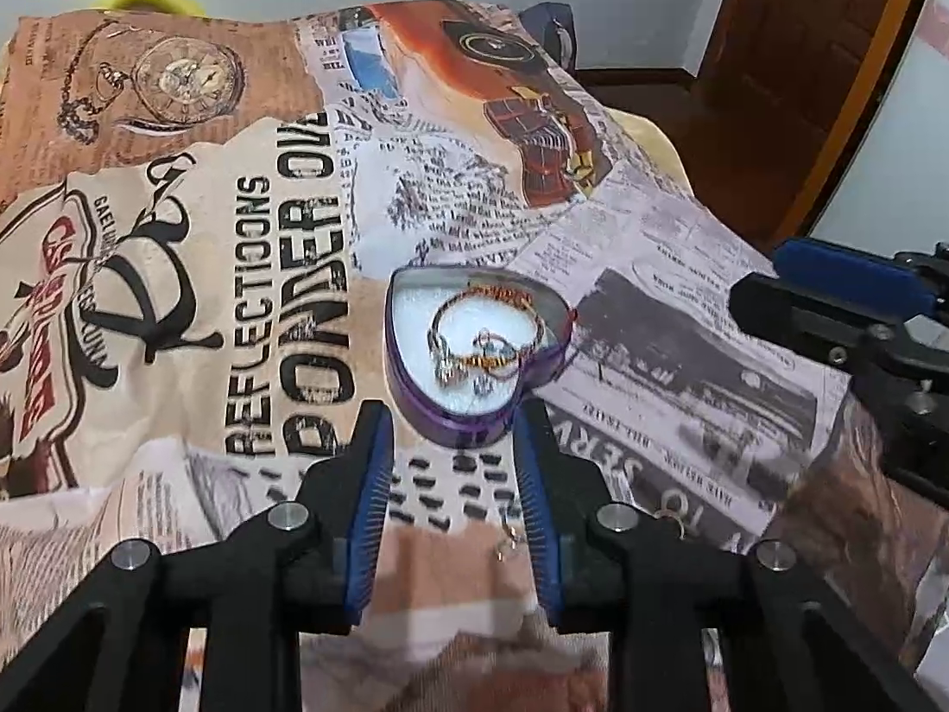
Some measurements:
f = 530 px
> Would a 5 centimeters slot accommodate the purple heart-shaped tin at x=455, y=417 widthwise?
No
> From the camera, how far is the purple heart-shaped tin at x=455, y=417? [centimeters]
It's about 23.0 centimeters away.
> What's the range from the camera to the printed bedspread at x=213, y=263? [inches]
About 11.6 inches.
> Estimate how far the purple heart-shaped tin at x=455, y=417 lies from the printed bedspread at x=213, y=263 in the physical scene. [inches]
roughly 6.9 inches
